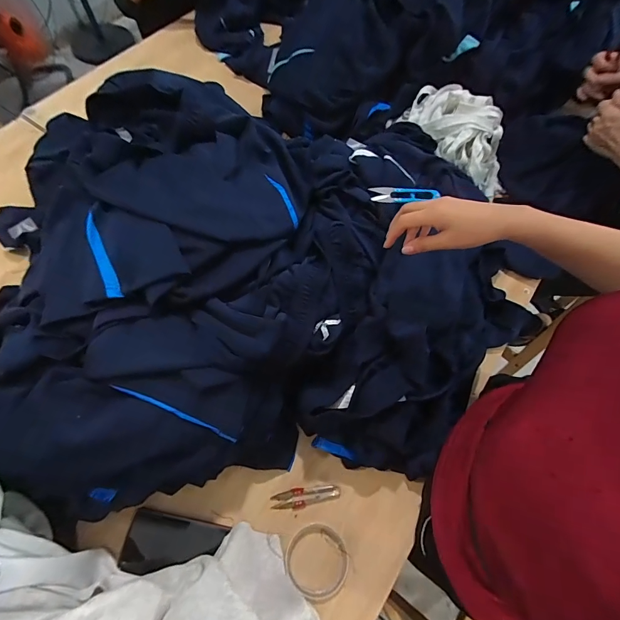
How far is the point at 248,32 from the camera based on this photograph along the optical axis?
98.8 centimetres

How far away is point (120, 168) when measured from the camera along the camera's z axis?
517 millimetres

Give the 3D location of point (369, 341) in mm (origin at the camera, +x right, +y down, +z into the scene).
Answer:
(86, 46, 506)

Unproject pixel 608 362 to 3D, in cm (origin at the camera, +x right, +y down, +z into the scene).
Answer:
(19.1, 3.4, 22.3)

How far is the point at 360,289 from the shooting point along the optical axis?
549 millimetres

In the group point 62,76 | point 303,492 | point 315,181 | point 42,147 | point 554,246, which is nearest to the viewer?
point 554,246

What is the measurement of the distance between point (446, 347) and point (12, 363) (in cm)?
58.2

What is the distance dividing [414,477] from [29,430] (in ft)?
1.646

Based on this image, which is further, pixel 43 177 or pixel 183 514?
pixel 43 177

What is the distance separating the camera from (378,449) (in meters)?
0.499

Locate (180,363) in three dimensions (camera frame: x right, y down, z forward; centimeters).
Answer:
(-15.7, 6.5, 42.7)

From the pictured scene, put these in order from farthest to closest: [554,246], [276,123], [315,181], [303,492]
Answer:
1. [276,123]
2. [315,181]
3. [303,492]
4. [554,246]

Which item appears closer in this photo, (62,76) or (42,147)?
(42,147)

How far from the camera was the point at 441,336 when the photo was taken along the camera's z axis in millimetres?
535

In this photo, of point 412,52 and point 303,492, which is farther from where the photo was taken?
point 412,52

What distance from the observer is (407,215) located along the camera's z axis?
437mm

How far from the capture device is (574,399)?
0.715 feet

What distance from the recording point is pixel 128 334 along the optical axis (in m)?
0.435

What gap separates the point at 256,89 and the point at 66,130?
44.9cm

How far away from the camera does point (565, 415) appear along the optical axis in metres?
0.216

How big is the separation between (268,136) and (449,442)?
0.561m

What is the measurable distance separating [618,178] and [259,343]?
81.3 cm

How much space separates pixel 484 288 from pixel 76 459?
2.140 feet
